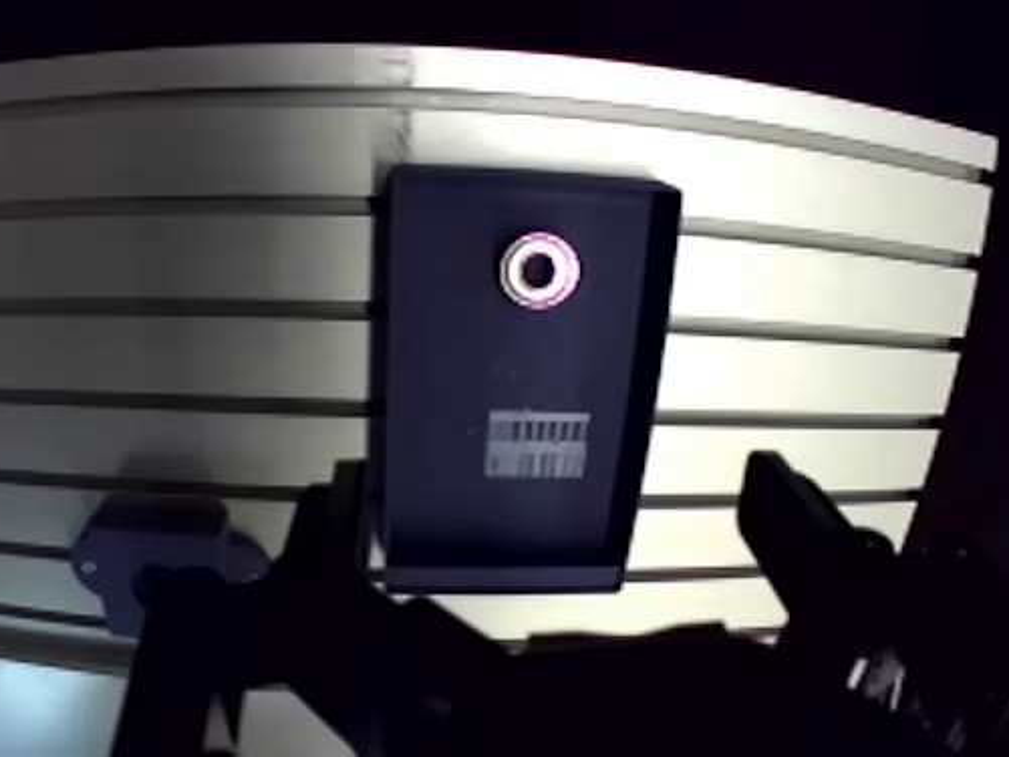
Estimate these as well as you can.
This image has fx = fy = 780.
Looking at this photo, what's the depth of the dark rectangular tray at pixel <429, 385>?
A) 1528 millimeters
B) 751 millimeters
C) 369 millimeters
C
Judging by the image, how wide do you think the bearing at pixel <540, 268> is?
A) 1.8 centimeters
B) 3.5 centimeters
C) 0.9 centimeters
B
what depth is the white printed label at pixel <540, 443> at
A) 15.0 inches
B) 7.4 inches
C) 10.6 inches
A
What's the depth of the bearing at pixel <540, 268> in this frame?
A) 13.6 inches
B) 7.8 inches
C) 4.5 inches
A
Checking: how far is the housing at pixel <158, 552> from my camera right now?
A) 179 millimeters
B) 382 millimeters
B
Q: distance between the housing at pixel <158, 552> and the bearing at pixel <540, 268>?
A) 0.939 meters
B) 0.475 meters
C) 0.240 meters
C
